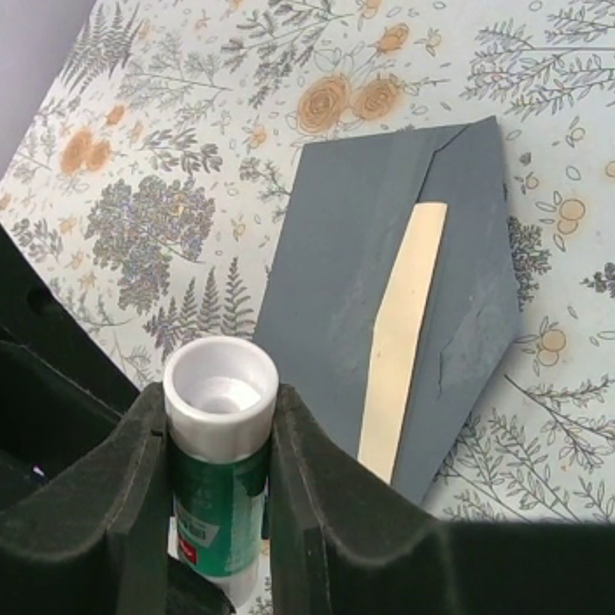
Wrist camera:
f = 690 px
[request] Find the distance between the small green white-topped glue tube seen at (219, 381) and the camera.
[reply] 0.132 metres
